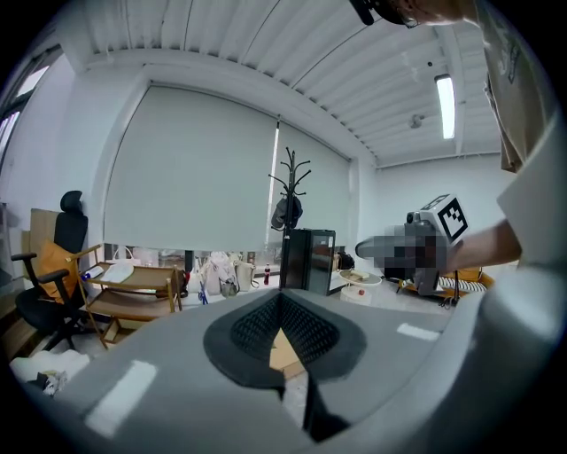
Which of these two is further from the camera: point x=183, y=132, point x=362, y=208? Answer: Point x=362, y=208
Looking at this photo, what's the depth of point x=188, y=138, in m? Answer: 1.08 metres
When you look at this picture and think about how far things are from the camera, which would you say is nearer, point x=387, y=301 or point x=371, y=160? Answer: Point x=387, y=301
